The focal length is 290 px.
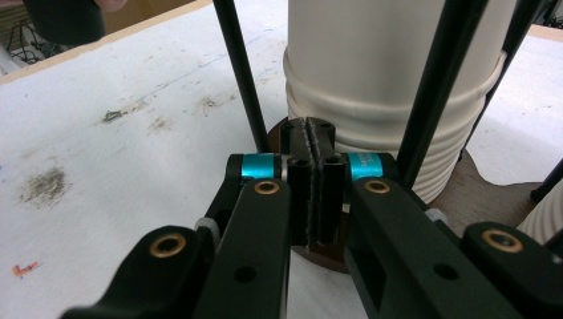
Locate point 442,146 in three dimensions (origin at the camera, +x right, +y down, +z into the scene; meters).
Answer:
(0.054, -0.004, 0.096)

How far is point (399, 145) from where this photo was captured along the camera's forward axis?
3.53 inches

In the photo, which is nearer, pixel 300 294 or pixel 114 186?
pixel 300 294

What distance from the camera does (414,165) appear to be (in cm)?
6.9

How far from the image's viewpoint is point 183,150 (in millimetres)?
180

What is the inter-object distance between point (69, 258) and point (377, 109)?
0.15 metres

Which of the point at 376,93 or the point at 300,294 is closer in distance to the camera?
the point at 376,93

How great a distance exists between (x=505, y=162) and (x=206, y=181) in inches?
6.28

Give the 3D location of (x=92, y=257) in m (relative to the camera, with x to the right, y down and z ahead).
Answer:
(-0.089, 0.046, 0.136)

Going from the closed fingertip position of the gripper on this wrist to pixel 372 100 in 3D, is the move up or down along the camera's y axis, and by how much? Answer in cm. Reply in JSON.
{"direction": "up", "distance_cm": 2.4}

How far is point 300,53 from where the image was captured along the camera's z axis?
93mm

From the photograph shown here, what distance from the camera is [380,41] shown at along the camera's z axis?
0.237 ft

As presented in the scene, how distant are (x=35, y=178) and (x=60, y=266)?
0.07m

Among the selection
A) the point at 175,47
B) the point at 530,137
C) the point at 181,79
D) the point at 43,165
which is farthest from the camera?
the point at 175,47

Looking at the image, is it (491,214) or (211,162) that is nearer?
(491,214)

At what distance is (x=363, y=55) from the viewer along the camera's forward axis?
7.6 centimetres

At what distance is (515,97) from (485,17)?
0.15 metres

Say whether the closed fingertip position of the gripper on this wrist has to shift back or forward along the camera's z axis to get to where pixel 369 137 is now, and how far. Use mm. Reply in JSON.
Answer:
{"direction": "back", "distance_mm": 23}

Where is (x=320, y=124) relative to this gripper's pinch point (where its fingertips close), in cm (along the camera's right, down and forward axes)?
(0.3, -1.7, -2.6)

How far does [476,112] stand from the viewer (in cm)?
9.5

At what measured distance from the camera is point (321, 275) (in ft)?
0.39

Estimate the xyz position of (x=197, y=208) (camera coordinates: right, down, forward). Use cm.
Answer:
(-4.3, 2.5, 14.9)

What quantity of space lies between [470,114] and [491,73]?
0.53 inches

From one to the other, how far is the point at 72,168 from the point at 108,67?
13.4 cm

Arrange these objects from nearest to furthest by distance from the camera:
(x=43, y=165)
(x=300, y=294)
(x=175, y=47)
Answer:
(x=300, y=294) < (x=43, y=165) < (x=175, y=47)

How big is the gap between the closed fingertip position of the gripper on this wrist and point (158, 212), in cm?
8.4

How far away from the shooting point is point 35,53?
5.347ft
